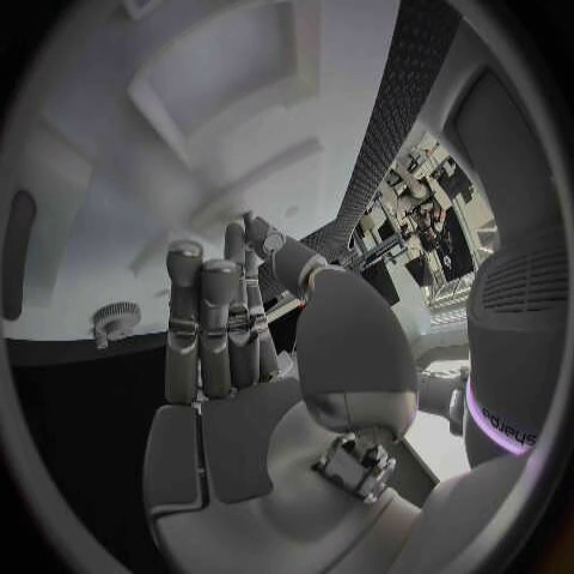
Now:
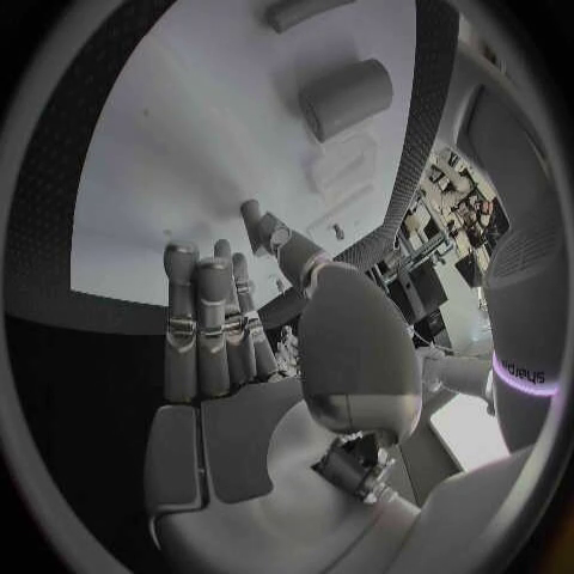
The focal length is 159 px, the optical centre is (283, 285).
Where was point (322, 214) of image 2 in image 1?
[213, 192]
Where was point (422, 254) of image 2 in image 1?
[376, 254]
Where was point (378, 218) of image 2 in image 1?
[329, 209]
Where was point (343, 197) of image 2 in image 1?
[255, 157]
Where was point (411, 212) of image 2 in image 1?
[367, 212]
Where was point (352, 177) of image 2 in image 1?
[269, 108]
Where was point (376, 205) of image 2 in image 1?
[326, 186]
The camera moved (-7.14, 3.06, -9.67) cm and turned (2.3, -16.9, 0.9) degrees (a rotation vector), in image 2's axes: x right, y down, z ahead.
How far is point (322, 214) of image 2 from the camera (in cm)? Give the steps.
In image 1: (213, 192)
Lens distortion: too large to triangulate
Depth ~ 20.5 cm
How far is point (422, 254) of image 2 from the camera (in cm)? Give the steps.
In image 1: (376, 254)
Lens distortion: too large to triangulate
Depth ~ 98.1 cm
